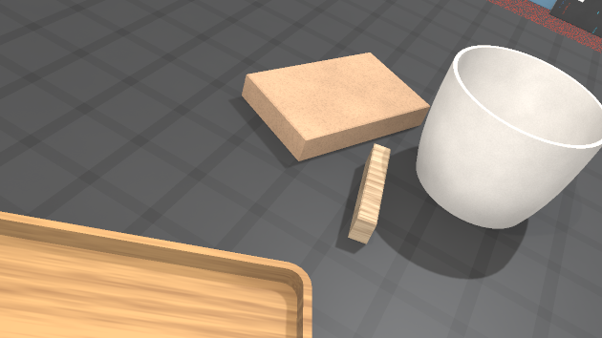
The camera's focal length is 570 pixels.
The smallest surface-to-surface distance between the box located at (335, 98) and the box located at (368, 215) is 0.017 m.
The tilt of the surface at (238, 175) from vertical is 90°.
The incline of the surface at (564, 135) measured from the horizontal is 87°.
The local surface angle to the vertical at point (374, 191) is 90°.
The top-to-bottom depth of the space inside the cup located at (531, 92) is 0.072 m.
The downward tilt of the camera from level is 41°.
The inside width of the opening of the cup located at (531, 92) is 0.093 m.
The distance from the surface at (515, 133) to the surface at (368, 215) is 0.088 m.
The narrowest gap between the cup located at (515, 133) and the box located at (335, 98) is 0.015 m.
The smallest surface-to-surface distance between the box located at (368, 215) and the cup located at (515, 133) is 0.021 m.
